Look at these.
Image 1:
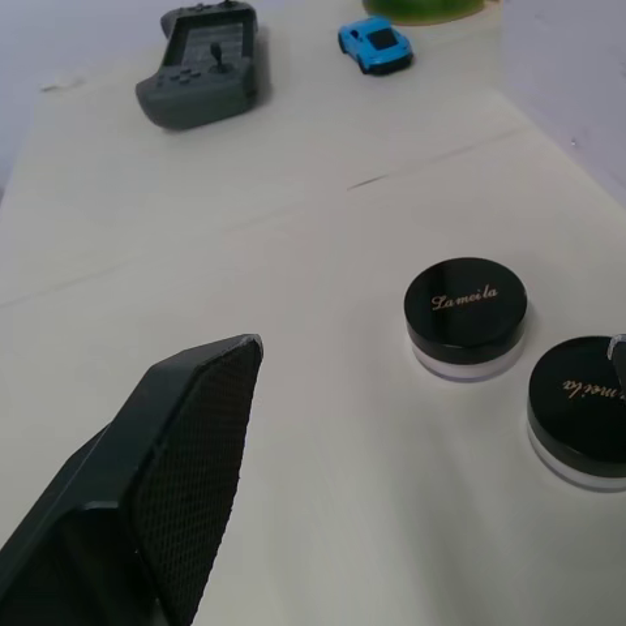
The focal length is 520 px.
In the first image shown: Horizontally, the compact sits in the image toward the right.
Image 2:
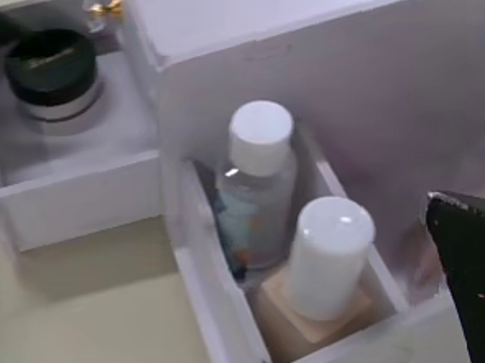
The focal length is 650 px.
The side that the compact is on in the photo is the left.
